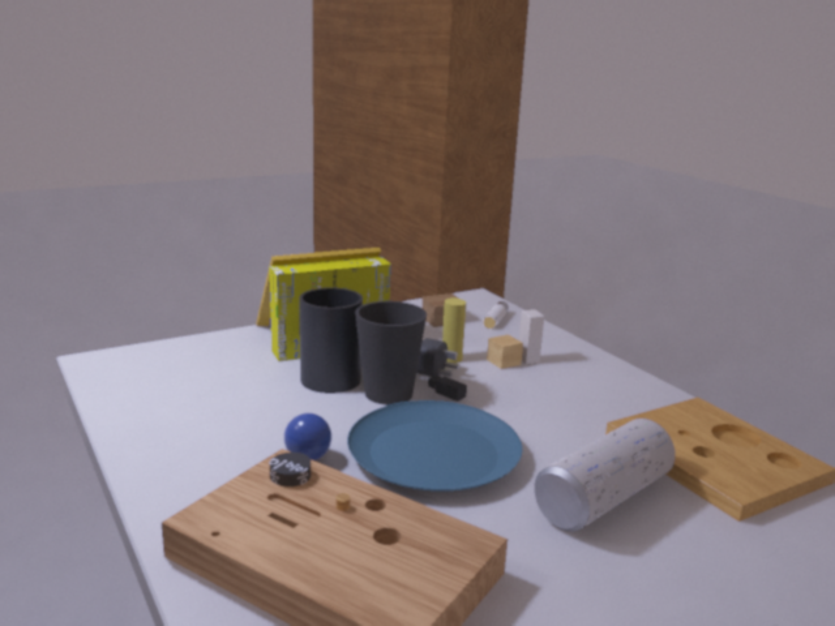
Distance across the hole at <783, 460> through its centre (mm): 29
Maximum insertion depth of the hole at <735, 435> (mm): 8
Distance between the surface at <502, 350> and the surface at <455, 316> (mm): 66
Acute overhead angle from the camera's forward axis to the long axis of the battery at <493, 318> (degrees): 20
